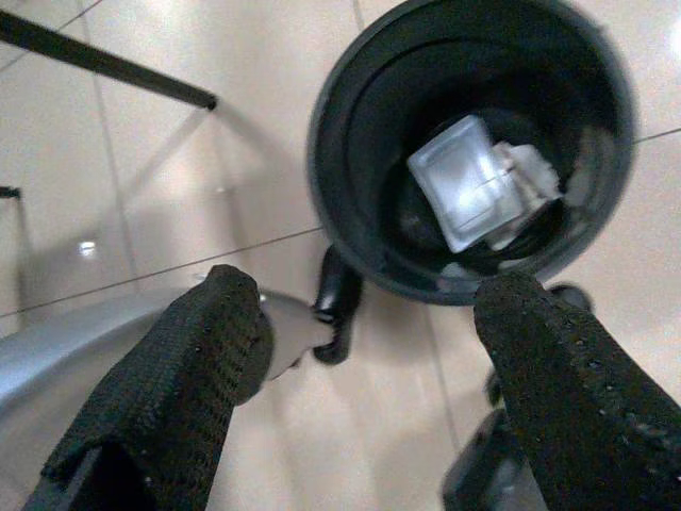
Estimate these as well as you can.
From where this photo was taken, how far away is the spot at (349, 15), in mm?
about 603 mm

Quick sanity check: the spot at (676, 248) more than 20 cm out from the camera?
yes

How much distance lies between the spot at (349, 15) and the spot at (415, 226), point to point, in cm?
about 31.4 cm

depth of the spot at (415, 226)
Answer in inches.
about 23.0 in

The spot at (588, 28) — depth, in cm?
about 30.2 cm

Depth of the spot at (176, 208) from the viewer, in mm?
about 733 mm

